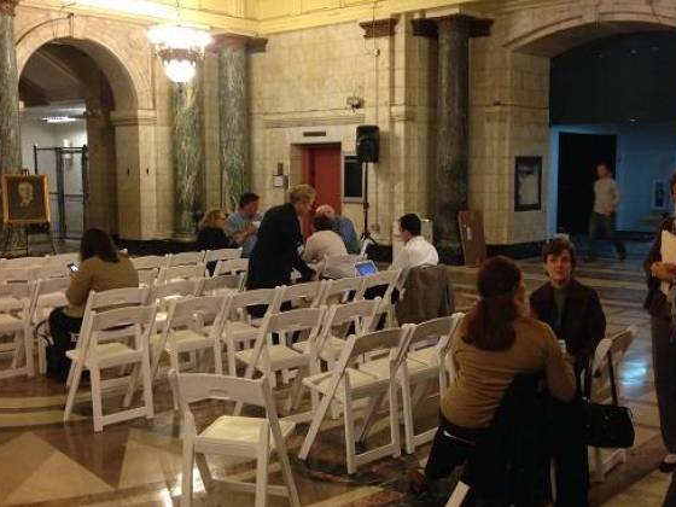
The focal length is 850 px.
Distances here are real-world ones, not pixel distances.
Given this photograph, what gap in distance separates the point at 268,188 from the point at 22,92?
7021mm

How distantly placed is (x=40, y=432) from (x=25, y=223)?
24.9 feet

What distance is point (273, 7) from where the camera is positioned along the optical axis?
47.2ft

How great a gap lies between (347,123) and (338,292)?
760cm

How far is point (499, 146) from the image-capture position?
1268cm

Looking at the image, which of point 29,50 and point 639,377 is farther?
point 29,50

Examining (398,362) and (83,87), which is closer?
(398,362)

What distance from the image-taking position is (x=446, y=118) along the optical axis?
12.4 meters

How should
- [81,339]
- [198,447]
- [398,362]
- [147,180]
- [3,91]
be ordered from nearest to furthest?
1. [198,447]
2. [398,362]
3. [81,339]
4. [3,91]
5. [147,180]

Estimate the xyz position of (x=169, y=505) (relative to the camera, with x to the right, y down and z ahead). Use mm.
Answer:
(-760, 1137, 3854)

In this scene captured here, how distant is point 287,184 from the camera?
47.1 ft

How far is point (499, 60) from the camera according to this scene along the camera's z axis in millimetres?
12532

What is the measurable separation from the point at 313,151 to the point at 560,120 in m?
4.24

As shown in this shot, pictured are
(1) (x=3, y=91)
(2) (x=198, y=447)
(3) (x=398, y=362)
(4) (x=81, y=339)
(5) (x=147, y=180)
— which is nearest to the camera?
(2) (x=198, y=447)

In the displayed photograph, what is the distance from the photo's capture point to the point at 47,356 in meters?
6.35

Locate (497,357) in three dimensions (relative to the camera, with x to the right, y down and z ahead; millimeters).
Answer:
(603, 394, 3174)

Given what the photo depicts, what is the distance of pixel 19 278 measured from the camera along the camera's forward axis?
7312mm

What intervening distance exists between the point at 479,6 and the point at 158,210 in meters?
6.18

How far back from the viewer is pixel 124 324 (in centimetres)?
511

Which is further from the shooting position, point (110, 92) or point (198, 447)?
point (110, 92)

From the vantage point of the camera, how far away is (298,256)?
6781 millimetres

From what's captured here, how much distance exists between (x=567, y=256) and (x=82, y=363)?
2901 mm

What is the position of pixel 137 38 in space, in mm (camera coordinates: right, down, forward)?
(-3198, -3432, 13607)
